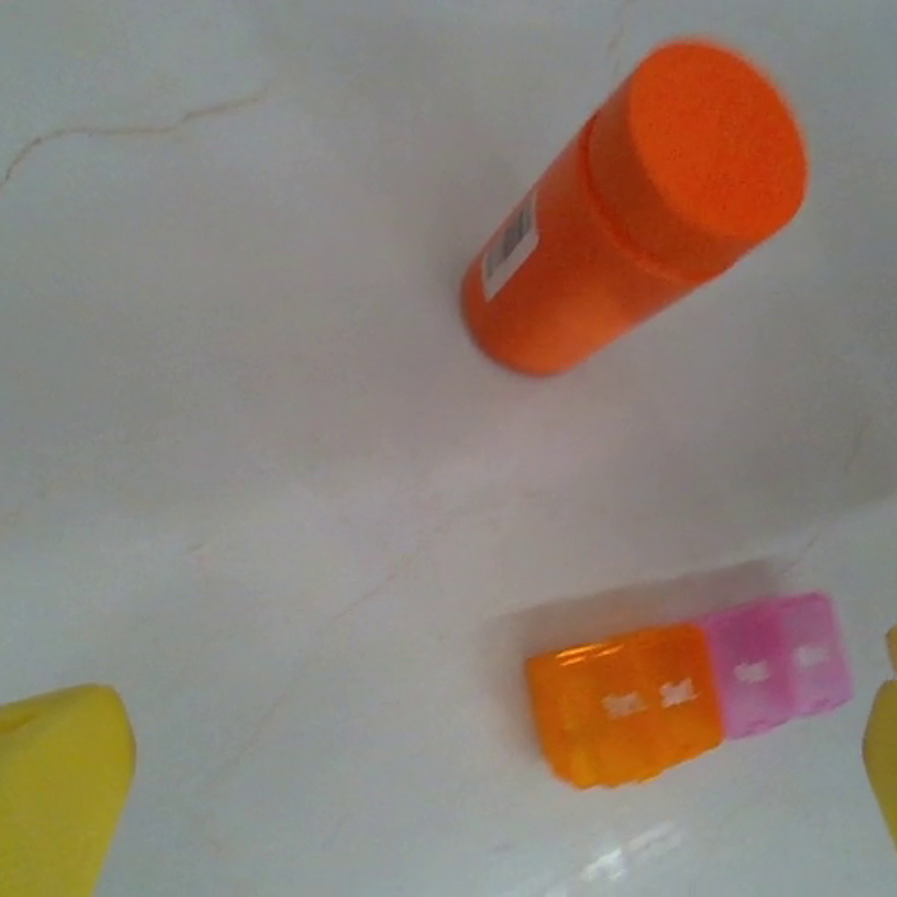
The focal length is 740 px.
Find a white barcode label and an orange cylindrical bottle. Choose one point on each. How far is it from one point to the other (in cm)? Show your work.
White barcode label: pixel (514, 243), depth ≈ 21.1 cm
Orange cylindrical bottle: pixel (684, 169), depth ≈ 16.1 cm
Offset across the image ≈ 3.5 cm
Depth offset = 21.1 - 16.1 = 5.0 cm
Distance = √(offset across the image² + depth offset²) = √(3.5² + 5.0²) = 6.1 cm
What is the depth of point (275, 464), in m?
0.22
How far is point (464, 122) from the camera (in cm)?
27.1
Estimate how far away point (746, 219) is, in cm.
16.5
